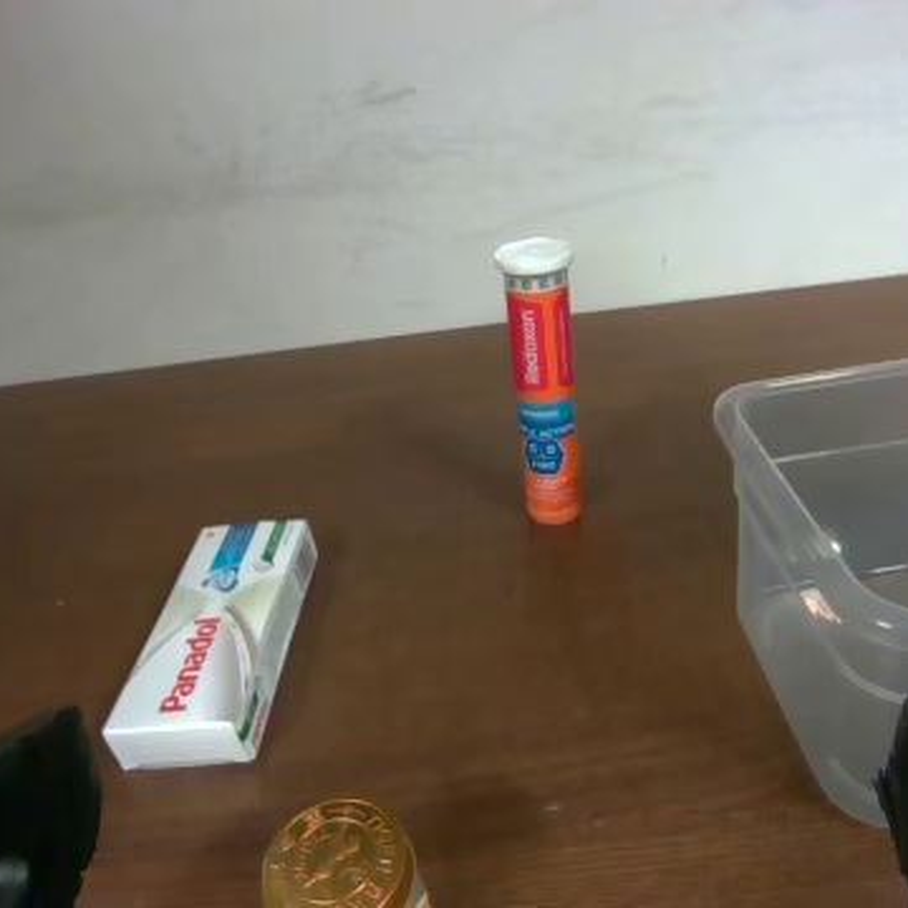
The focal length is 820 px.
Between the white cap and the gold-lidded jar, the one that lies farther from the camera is the white cap.
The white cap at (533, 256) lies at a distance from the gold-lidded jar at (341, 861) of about 234 mm.
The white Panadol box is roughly 55 mm across.
